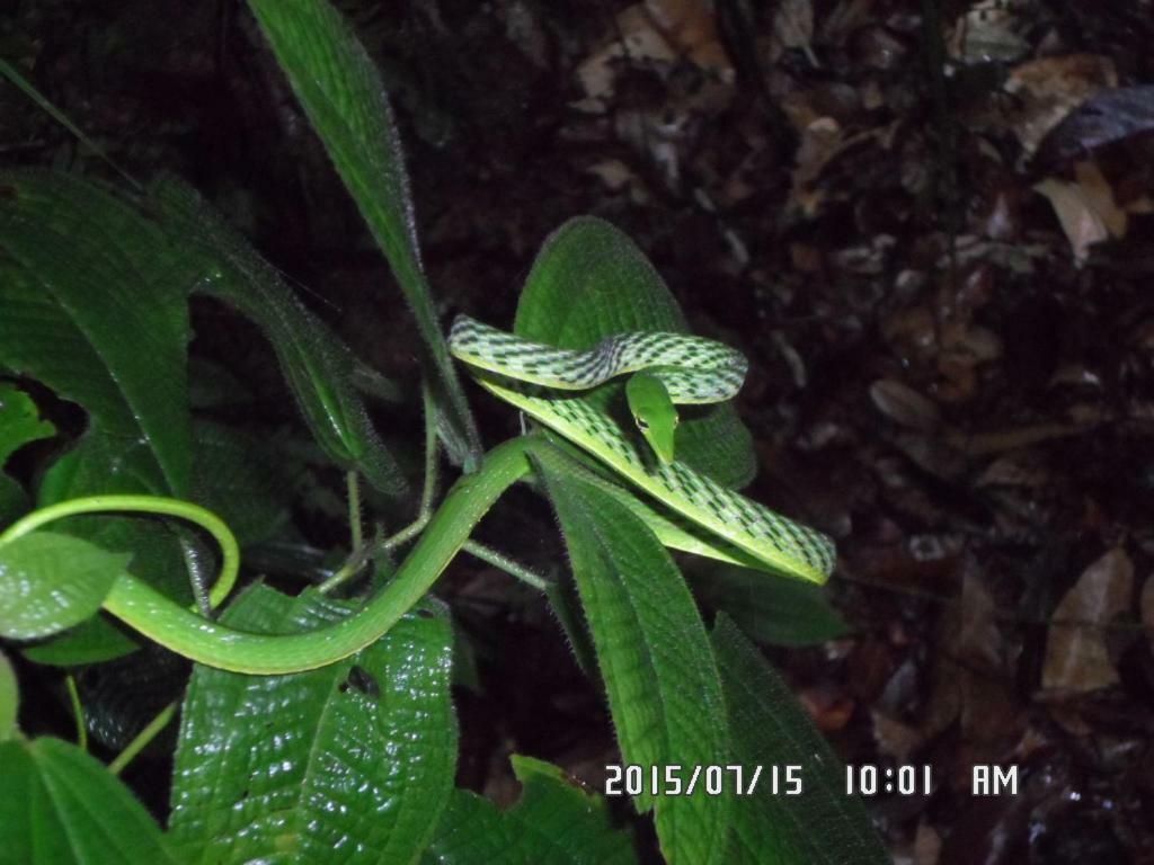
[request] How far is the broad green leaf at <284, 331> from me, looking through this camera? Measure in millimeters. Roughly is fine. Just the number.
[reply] 533
